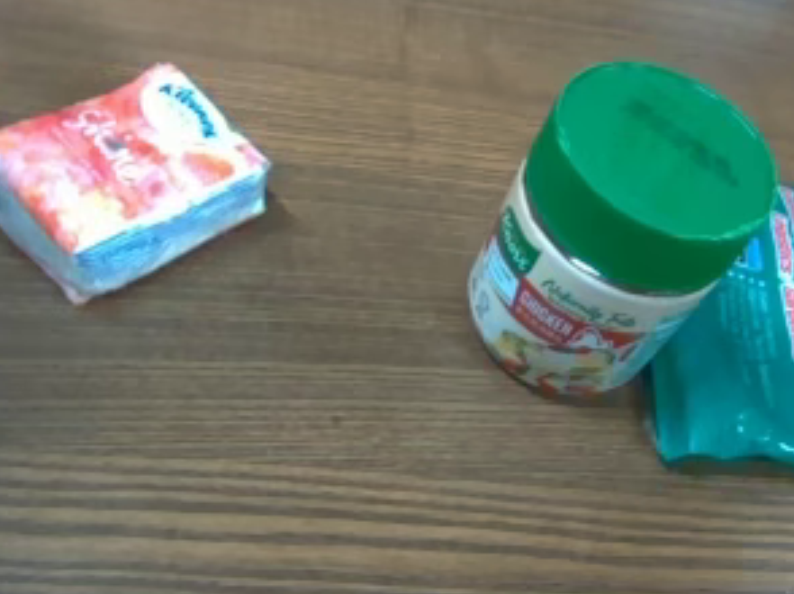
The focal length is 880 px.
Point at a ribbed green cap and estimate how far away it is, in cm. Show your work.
Position in the image: (652, 168)
Endpoints: (552, 113), (746, 242)
Apparent span = √((746 - 552)² + (242 - 113)²) = 233 px
Physical span ≈ 6.0 cm
Depth = focal length · physical span / apparent span = 880 · 6.0 / 233 = 22.7 cm
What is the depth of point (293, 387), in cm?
26.5
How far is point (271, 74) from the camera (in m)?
0.332
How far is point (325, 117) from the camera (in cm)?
32.8
